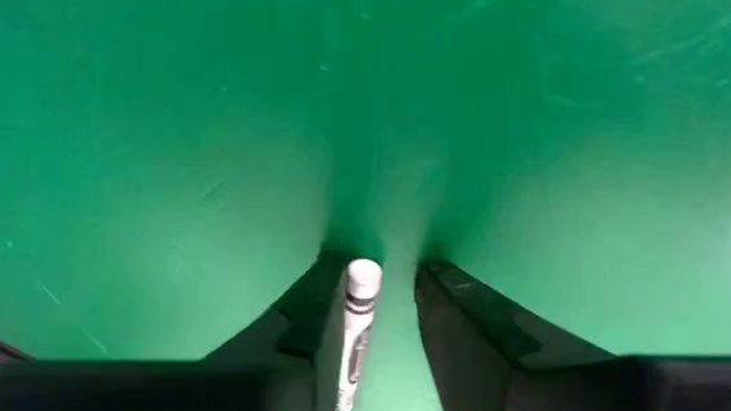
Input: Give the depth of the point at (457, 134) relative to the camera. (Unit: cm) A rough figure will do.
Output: 8 cm
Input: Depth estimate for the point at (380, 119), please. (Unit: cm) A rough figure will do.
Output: 8 cm
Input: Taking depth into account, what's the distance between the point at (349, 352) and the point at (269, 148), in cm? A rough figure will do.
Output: 6 cm
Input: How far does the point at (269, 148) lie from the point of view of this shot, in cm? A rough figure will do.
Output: 9 cm
